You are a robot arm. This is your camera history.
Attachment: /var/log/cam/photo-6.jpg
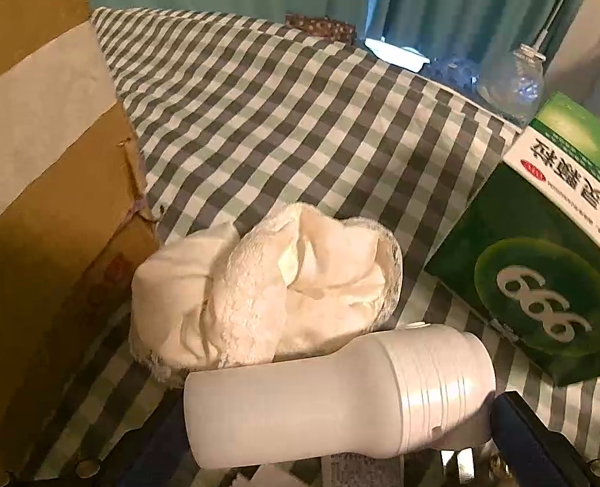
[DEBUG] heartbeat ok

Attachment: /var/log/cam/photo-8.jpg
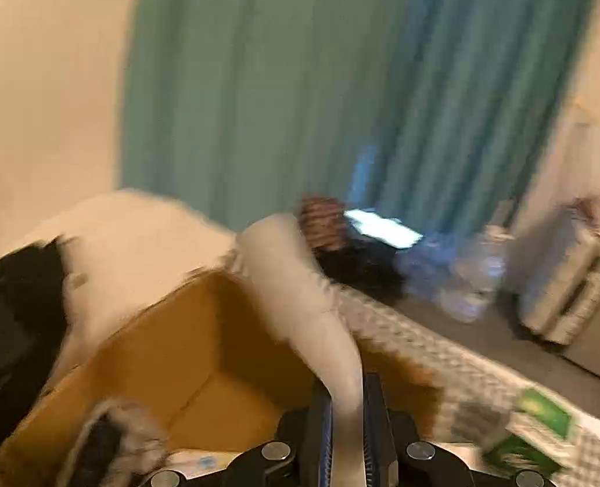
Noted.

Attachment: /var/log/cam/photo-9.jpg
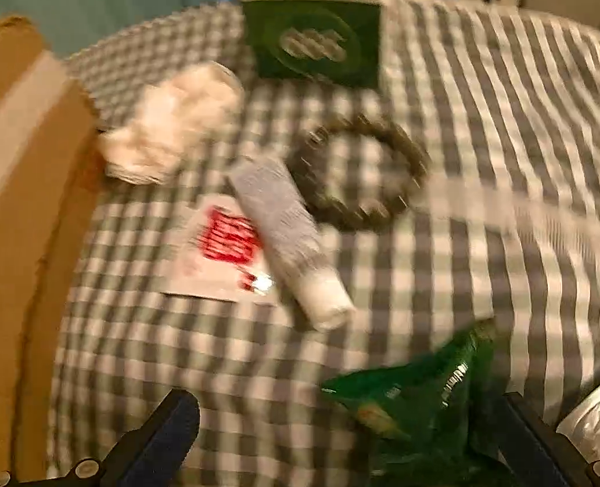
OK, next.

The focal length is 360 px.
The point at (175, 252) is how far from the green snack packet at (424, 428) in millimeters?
145 mm.
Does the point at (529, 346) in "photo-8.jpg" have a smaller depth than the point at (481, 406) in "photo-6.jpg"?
No.
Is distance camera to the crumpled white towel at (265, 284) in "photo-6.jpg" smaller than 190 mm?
Yes.
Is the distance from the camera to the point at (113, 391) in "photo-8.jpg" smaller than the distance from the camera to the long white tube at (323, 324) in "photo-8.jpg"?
No.
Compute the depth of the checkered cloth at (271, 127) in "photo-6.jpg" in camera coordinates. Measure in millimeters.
192 mm.
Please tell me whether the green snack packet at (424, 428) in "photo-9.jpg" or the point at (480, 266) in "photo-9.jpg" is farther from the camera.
The point at (480, 266) in "photo-9.jpg".
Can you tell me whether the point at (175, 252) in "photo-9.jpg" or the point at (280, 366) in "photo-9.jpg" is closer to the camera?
The point at (280, 366) in "photo-9.jpg".
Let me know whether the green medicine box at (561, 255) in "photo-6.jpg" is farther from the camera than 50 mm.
Yes.
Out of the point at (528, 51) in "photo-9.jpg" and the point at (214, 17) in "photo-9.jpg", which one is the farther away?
The point at (214, 17) in "photo-9.jpg".
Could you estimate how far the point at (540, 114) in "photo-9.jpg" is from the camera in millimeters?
179 mm.
